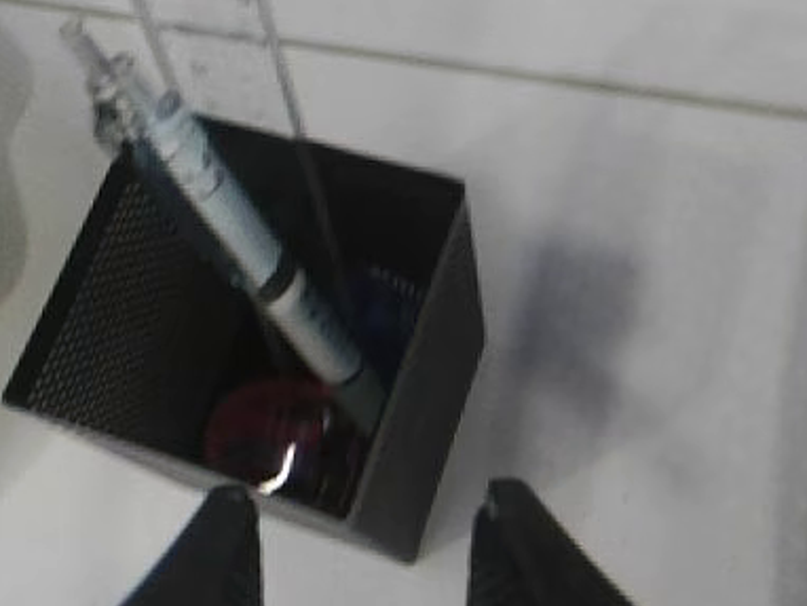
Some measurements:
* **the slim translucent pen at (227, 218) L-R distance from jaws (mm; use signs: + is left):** 25
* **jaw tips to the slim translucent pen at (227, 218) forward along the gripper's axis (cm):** 9.8
